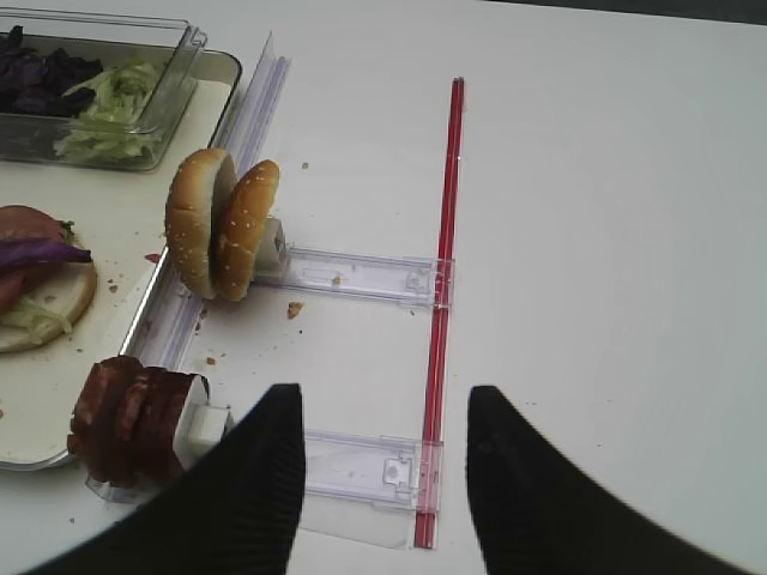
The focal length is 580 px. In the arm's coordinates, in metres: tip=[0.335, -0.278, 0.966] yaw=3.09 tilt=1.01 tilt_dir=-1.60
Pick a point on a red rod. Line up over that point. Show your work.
Red rod: pixel (435, 386)
Spot straight below the gripper: below the picture
Gap right in the picture ≈ 0.026 m
Gap up in the picture ≈ 0.111 m
Picture right, in the arm's axes = (cos(yaw), sin(yaw)) = (cos(3.09), sin(3.09)) = (-0.999, 0.052)
Picture up, in the arm's axes = (-sin(yaw), cos(yaw)) = (-0.052, -0.999)
Move = gap right × picture right + gap up × picture up = 0.026 × (-0.999, 0.052) + 0.111 × (-0.052, -0.999) = (-0.032, -0.110) m
New position = tip + move = (0.335, -0.278) + (-0.032, -0.110) = (0.303, -0.388) m
Length of the move = √((-0.032)² + (-0.110)²) = 0.115 m
Lined up before moving (within 0.02 m)? 0.115 ≥ 0.02, so no
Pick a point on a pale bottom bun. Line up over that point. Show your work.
Pale bottom bun: pixel (65, 294)
Spot straight below the gripper: below the picture
Gap right in the picture ≈ -0.206 m
Gap up in the picture ≈ 0.162 m
Picture right, in the arm's axes = (cos(yaw), sin(yaw)) = (cos(3.09), sin(3.09)) = (-0.999, 0.052)
Picture up, in the arm's axes = (-sin(yaw), cos(yaw)) = (-0.052, -0.999)
Move = gap right × picture right + gap up × picture up = -0.206 × (-0.999, 0.052) + 0.162 × (-0.052, -0.999) = (0.197, -0.173) m
New position = tip + move = (0.335, -0.278) + (0.197, -0.173) = (0.532, -0.451) m
Length of the move = √(0.197² + (-0.173)²) = 0.262 m
Lined up before moving (within 0.02 m)? 0.262 ≥ 0.02, so no
